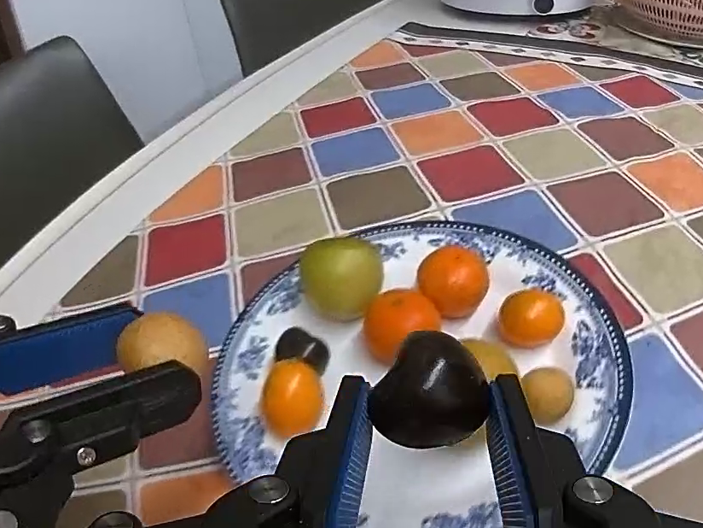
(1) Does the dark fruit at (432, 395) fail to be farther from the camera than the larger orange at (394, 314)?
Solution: yes
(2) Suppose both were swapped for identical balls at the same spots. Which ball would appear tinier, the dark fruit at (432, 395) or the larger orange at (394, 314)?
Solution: the larger orange
